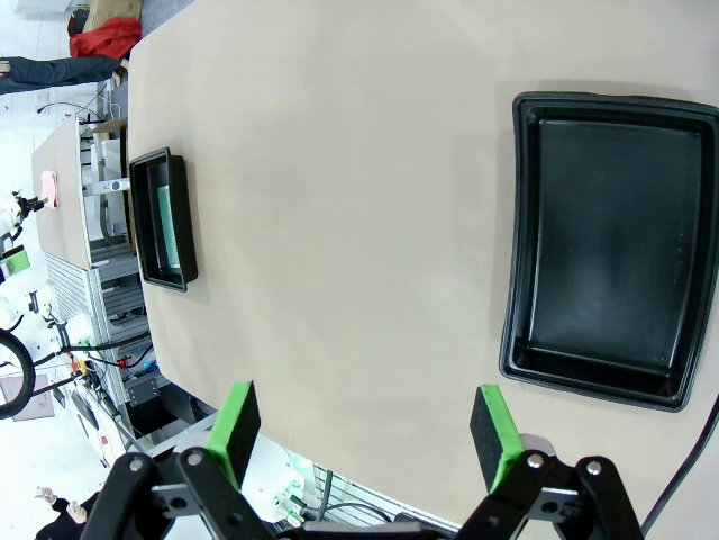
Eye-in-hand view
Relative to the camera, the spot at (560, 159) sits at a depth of 236 millimetres.
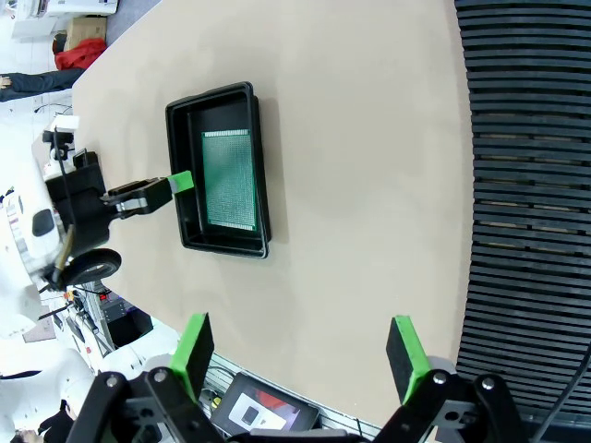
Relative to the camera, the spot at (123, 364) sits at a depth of 777 millimetres.
